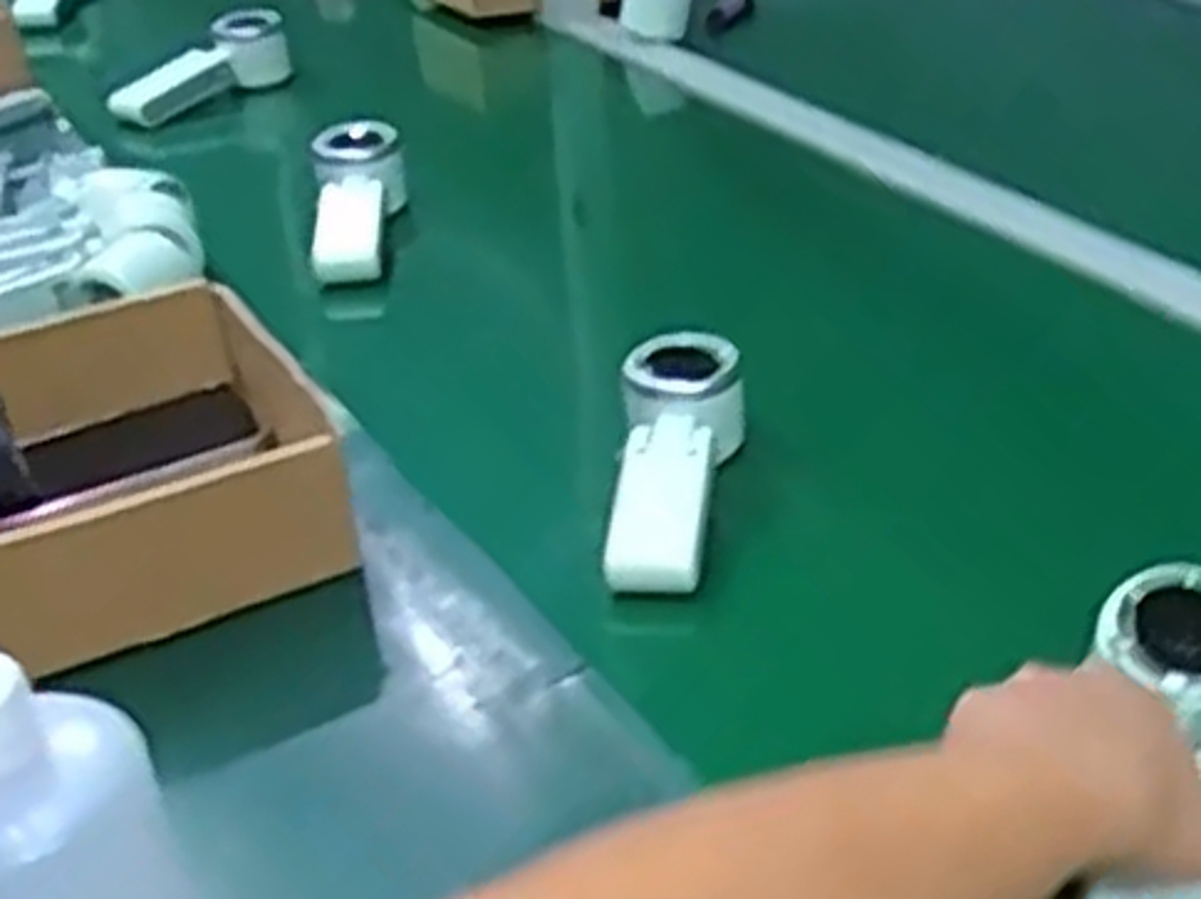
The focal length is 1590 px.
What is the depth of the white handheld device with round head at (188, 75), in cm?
131.8
